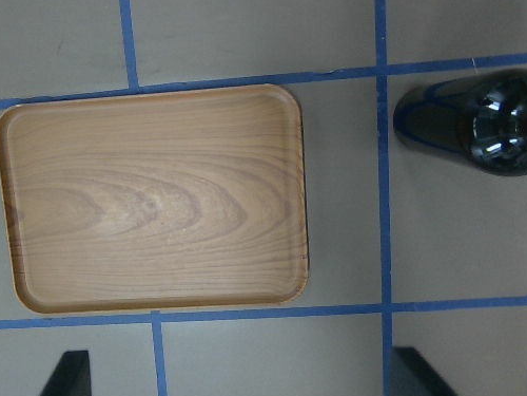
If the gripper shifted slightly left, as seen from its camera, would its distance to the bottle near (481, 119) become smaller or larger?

larger

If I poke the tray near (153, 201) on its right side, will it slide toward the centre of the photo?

no

